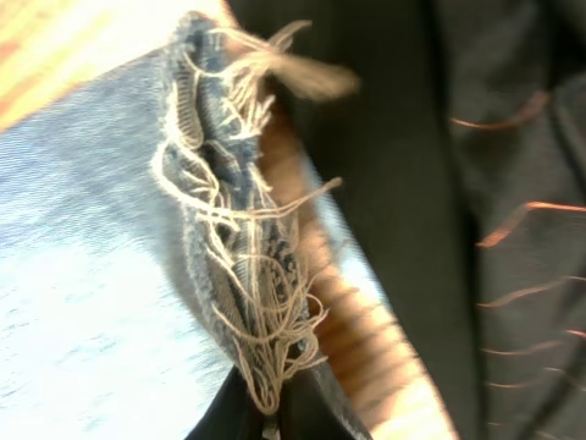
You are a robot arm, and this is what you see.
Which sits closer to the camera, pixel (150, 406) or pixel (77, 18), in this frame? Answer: It looks like pixel (77, 18) is nearer.
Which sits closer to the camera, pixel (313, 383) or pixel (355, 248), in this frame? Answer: It looks like pixel (313, 383) is nearer.
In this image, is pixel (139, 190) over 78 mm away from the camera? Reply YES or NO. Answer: YES
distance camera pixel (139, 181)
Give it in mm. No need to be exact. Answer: Estimated at 102 mm.
